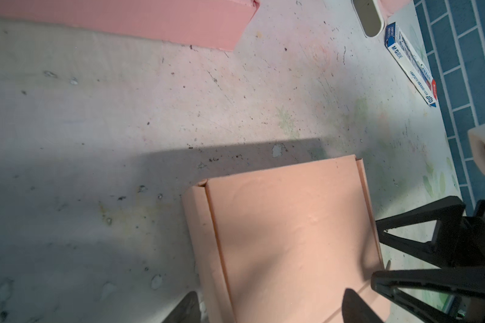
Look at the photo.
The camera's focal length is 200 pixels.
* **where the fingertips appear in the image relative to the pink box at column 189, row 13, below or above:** below
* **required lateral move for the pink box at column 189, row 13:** left
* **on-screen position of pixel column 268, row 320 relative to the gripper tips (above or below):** below
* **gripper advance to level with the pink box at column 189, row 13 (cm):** 10.1
